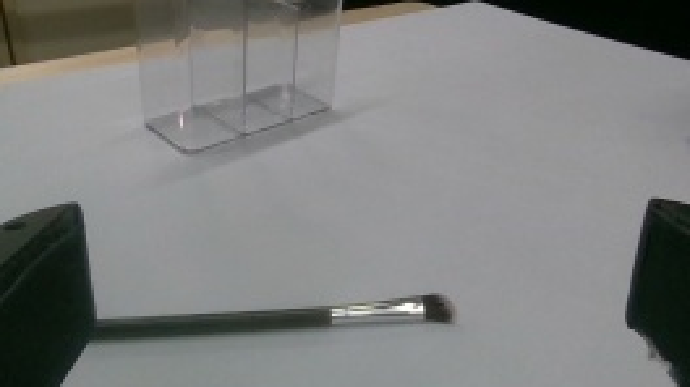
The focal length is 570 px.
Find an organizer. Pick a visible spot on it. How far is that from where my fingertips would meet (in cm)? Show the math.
Where the fingertips would meet: at (352, 222), depth ≈ 11.4 cm
Organizer: at (239, 22), depth ≈ 32.8 cm
Forward = object depth − fingertip depth = 32.8 − 11.4 = 21.4 cm
Right of the fingertips ≈ -4.7 cm
Down from the fingertips ≈ -10.2 cm
Straight-line distance = √(forward² + right² + down²) = √(21.4² + (-4.7)² + (-10.2)²) = 24.2 cm
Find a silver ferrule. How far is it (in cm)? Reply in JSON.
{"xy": [398, 309], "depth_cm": 24.3}
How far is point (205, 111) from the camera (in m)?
0.340
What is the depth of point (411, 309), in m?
0.244
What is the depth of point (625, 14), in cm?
104.7
